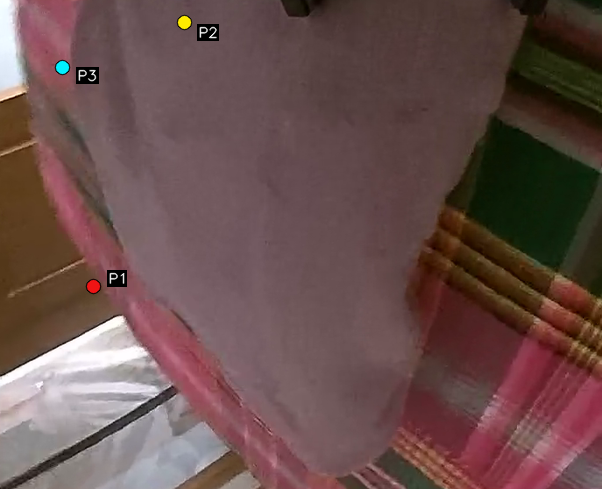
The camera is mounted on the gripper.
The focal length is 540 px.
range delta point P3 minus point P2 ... 11.9 in.
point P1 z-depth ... 71.9 in.
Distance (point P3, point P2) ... 14.6 in.
